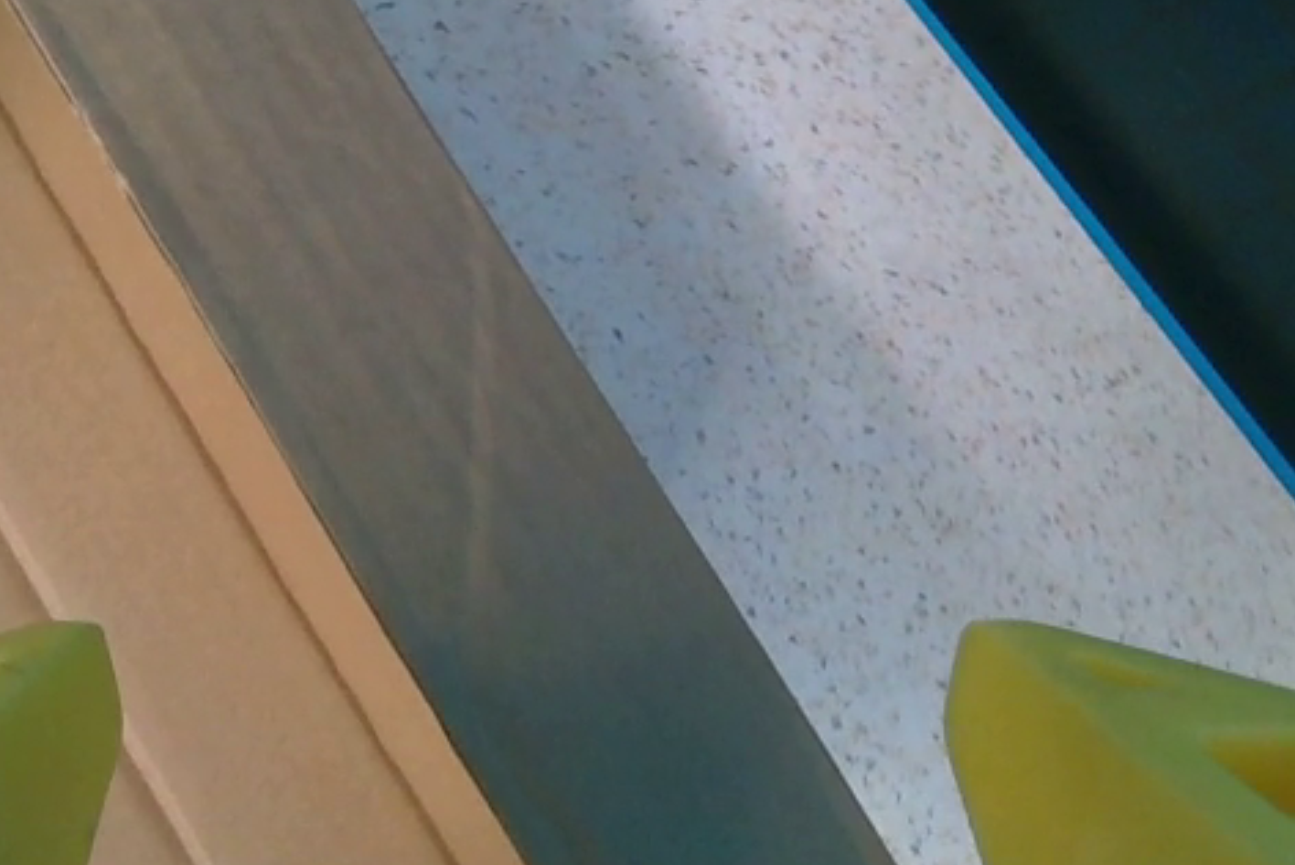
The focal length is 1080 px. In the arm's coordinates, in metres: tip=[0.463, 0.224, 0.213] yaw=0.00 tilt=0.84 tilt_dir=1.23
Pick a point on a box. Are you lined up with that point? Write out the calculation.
Box: at (80, 289)
Spot straight below the gripper: (451, 666)
Error right in the picture: about -0.051 m
Error up in the picture: about 0.089 m
Picture right, in the arm's axes = (cos(yaw), sin(yaw)) = (cos(0.00), sin(0.00)) = (1.000, 0.000)
Picture up, in the arm's axes = (-sin(yaw), cos(yaw)) = (0.000, 1.000)
Move = error right * picture right + error up * picture up = -0.051 * (1.000, 0.000) + 0.089 * (0.000, 1.000) = (-0.051, 0.089) m
Target = tip + move = (0.463, 0.224) + (-0.051, 0.089) = (0.412, 0.313) m
Distance to move = sqrt((-0.051)^2 + 0.089^2) = 0.103 m
Lined up (within 0.02 m)? 0.103 >= 0.02, so no
